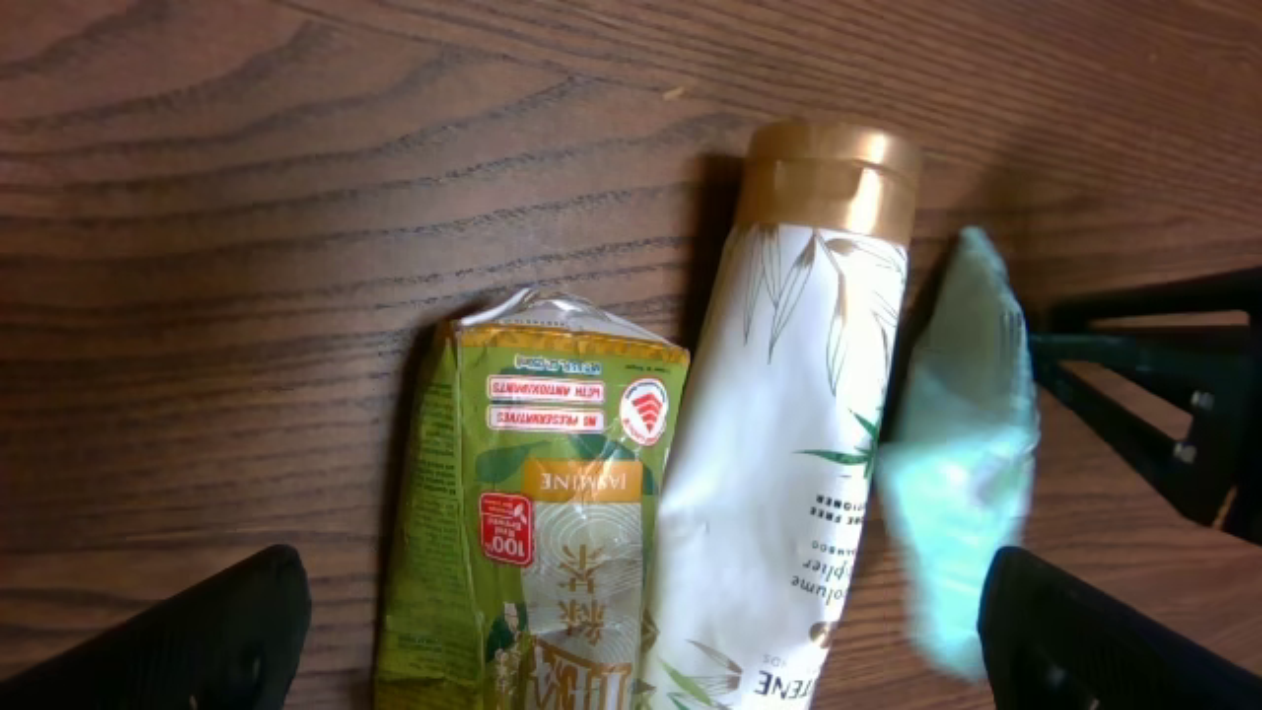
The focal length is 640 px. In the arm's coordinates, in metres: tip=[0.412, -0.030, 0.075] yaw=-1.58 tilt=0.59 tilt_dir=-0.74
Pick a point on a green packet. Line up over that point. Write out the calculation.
Green packet: pixel (549, 377)
Spot straight below the gripper: (551, 517)
Offset right in the image ≈ 0.000 m
Offset up in the image ≈ 0.028 m
Image right, in the arm's axes = (cos(yaw), sin(yaw)) = (cos(-1.58), sin(-1.58)) = (-0.009, -1.000)
Image up, in the arm's axes = (-sin(yaw), cos(yaw)) = (1.000, -0.009)
Move = offset right × image right + offset up × image up = 0.000 × (-0.009, -1.000) + 0.028 × (1.000, -0.009) = (0.028, 0.000) m
New position = tip + move = (0.412, -0.030) + (0.028, 0.000) = (0.440, -0.030) m
Distance to move = √(0.028² + 0.000²) = 0.028 m
Already lined up (within 0.02 m)? 0.028 ≥ 0.02, so no
